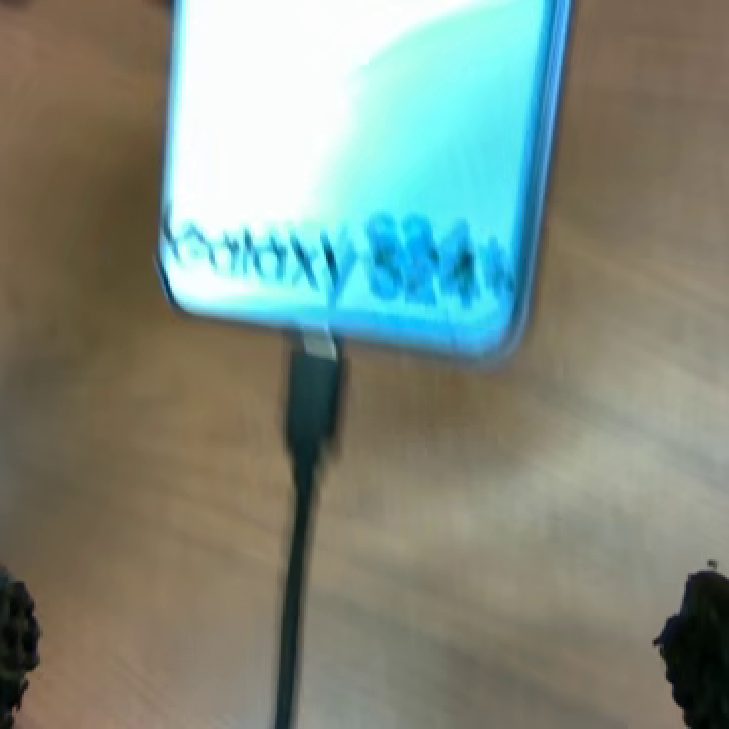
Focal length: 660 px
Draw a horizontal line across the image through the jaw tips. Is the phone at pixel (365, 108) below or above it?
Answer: above
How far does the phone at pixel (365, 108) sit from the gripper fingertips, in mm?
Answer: 77 mm
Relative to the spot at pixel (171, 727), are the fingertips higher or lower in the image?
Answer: higher
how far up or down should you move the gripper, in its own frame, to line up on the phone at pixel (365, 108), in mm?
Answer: 64 mm up
